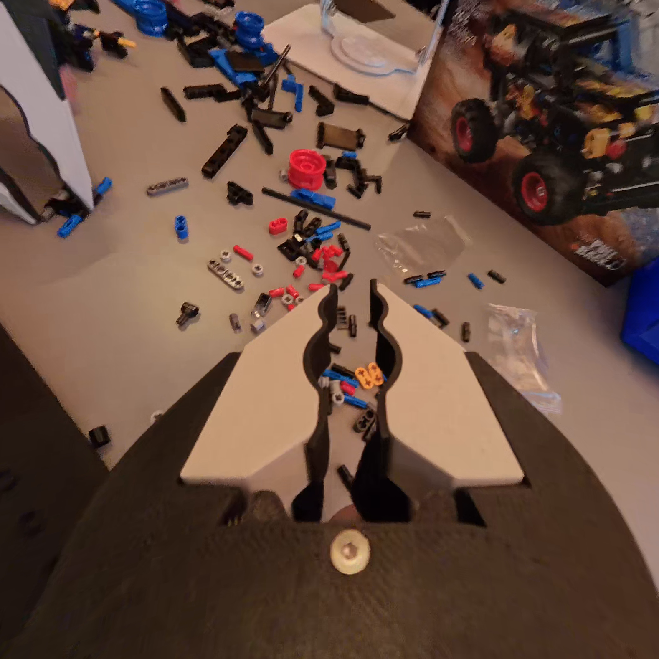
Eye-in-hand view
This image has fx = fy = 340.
Find the real distance, not the image one, between the grey table at pixel 127,308 and the red wheel hub at pixel 307,169. (in millimetres)
177 millimeters.
How far does the camera sit from point 63,299 (millimetres)?
212 millimeters.
Tell me how far into the scene the grey table at pixel 127,308 sits, measured from the camera. (in millimetres)
217 millimeters.
What depth would a depth sensor at the camera report for the lego set box at pixel 582,100 (millimetres)?
233 millimeters.
The red wheel hub at pixel 307,169 — depth (millimetres)?
286 millimeters.
Find the distance between point 623,482 and the camera. (in millimetres)
221 millimeters.
Seen from the camera, which is farther off, point 585,62 or point 302,355?
Point 585,62.
Depth of point 518,570 from the viewer (millimetres)?
47 millimeters.
